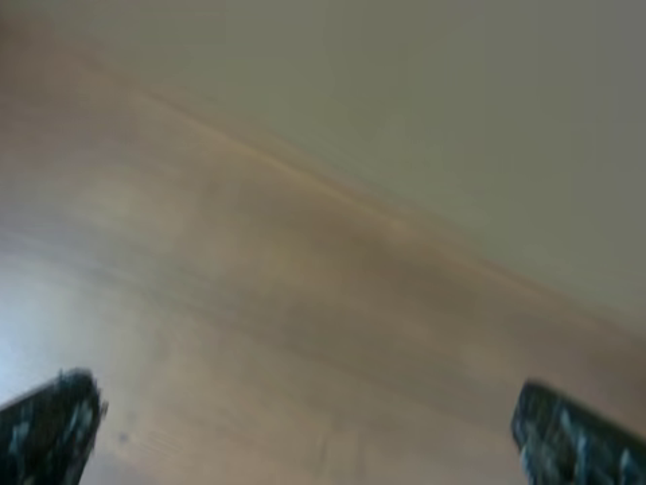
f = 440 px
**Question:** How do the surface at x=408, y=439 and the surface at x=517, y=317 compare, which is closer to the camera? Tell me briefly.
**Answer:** Looks like the surface at x=408, y=439.

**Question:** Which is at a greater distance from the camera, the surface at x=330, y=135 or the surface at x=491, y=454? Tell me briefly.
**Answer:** Farther: the surface at x=330, y=135

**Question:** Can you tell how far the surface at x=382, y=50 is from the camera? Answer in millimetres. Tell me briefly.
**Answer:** 437mm.

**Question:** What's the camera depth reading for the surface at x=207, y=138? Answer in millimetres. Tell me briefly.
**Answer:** About 533mm.

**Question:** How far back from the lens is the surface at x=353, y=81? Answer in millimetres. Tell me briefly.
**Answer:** Close to 470mm.

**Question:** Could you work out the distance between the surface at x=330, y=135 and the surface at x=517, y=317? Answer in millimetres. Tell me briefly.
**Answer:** Straight line: 331mm.

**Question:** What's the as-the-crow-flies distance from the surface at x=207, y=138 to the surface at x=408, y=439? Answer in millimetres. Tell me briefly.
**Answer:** Around 405mm.

